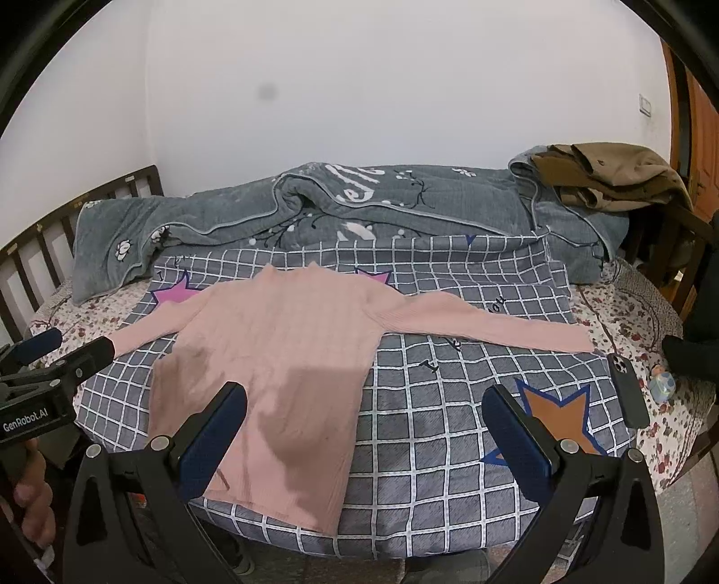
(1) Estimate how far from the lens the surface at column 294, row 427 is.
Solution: That's 11.7 inches.
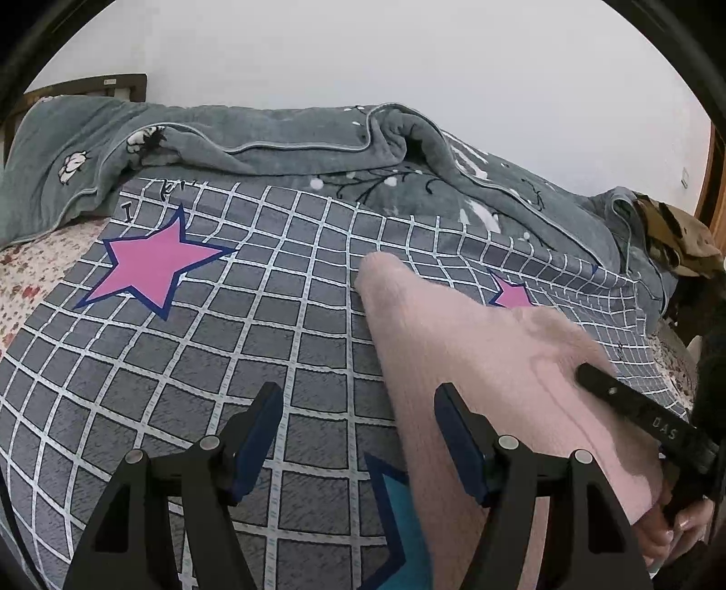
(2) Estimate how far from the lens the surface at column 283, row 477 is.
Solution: That's 5.0 inches.
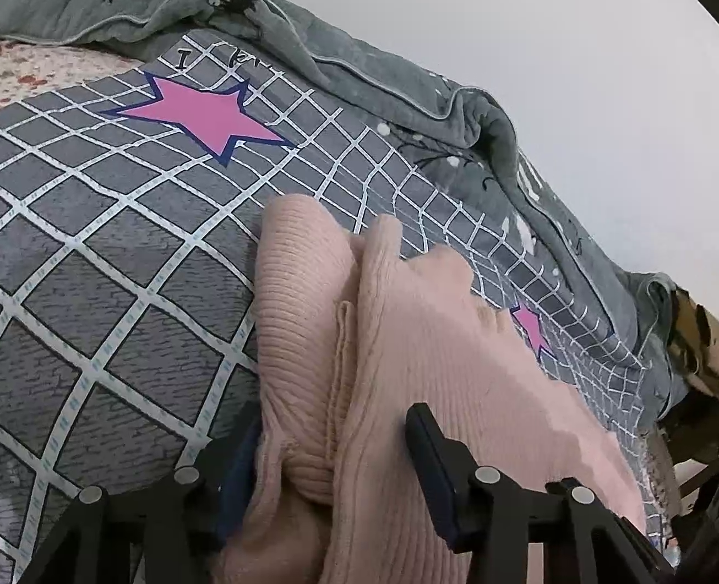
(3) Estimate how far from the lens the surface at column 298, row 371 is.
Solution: That's 4.6 inches.
